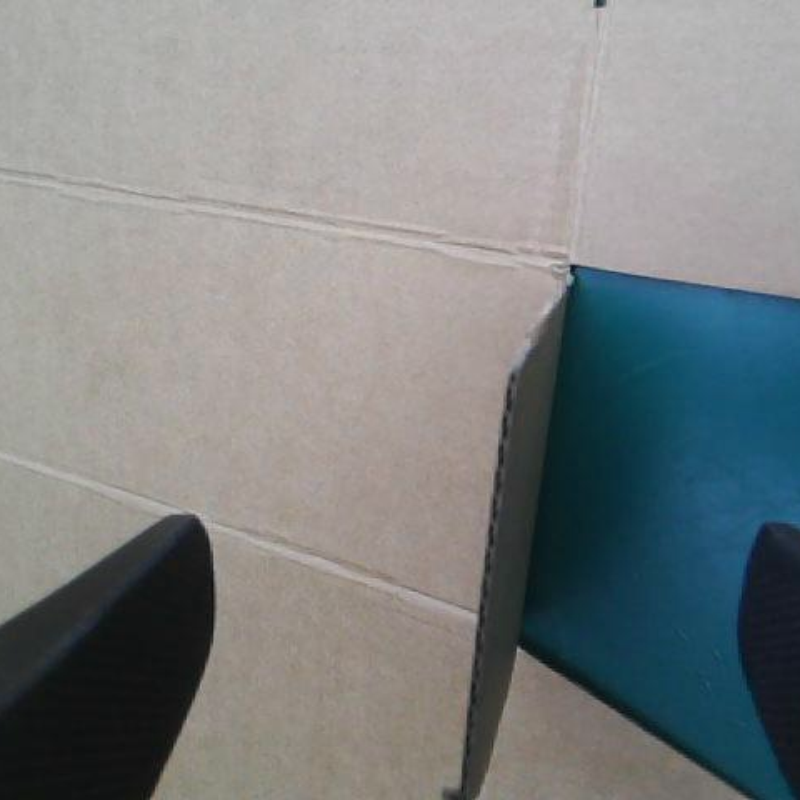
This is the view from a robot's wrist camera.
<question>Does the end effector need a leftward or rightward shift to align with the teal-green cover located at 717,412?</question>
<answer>right</answer>
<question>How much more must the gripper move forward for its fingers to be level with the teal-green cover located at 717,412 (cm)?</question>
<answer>7.7 cm</answer>
